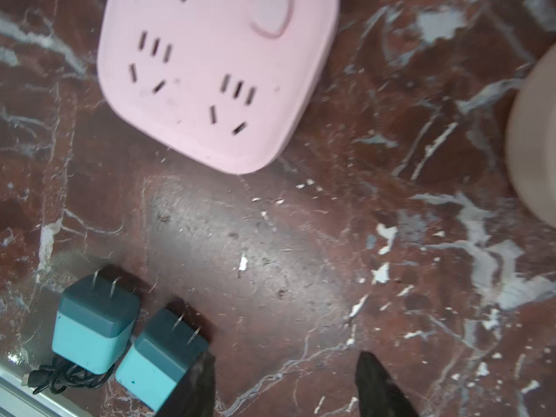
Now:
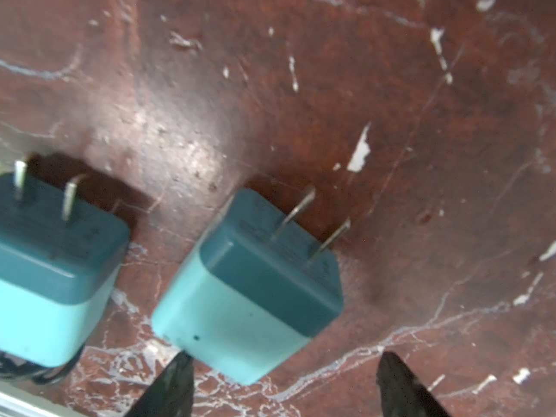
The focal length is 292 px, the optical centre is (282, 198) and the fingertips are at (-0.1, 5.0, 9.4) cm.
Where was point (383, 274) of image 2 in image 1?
[270, 326]
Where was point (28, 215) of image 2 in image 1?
[95, 295]
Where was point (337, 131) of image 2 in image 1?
[232, 252]
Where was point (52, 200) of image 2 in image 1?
[106, 287]
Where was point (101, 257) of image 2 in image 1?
[125, 314]
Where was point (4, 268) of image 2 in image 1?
[84, 319]
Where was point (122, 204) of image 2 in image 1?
[137, 289]
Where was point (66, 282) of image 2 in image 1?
[109, 326]
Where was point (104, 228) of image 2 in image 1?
[128, 301]
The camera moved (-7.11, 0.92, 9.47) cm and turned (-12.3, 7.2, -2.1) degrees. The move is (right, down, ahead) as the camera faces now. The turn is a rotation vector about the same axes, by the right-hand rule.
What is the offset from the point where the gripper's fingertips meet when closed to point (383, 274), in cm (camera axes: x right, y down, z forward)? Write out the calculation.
Match in image 1: (270, 326)
Lens distortion: small
Corrected for the turn = (270, 326) rotated by (12.3, -7.2, 2.1) degrees = (231, 257)
Disparity in x = 231 − 383 = -152 px
Pixels from centre = 231 − 282 = -51 px
Depth = (focal length × move right − pixels from centre × move ahead) / disparity = (292 × (-7.11) − (-51) × 9.47) / (-152) = (-2076.12 − (-482.97)) / (-152) = -1593.15 / (-152) = 10.5 cm
Right of the camera ≈ 3.6 cm
Down from the camera ≈ 2.5 cm
From the fingertips = (right, down, depth) − fingertips = (3.6, 2.5, 10.5) − (-0.1, 5.0, 9.4) = (3.7, -2.5, 1.1) cm
If I closed now, would that point be between the fingertips? no
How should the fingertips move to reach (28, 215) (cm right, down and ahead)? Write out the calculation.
Match in image 1: (95, 295)
Lens distortion: small
Corrected for the turn = (95, 295) rotated by (12.3, -7.2, 2.1) degrees = (46, 227)
Disparity in x = 46 − 28 = 18 px
Pixels from centre = 46 − 282 = -236 px
Depth = (focal length × move right − pixels from centre × move ahead) / disparity = (292 × (-7.11) − (-236) × 9.47) / 18 = (-2076.12 − (-2234.92)) / 18 = 158.8 / 18 = 8.8 cm
Right of the camera = (x − centre x) × depth / focal length = (28 − 282) × 8.8 / 292 = -7.7 cm
Down from the camera = (y − centre y) × depth / focal length = (215 − 198) × 8.8 / 292 = 0.5 cm
From the fingertips = (right, down, depth) − fingertips = (-7.7, 0.5, 8.8) − (-0.1, 5.0, 9.4) = (-7.6, -4.5, -0.6) cm
If I closed now, would that point be between the fingertips? no
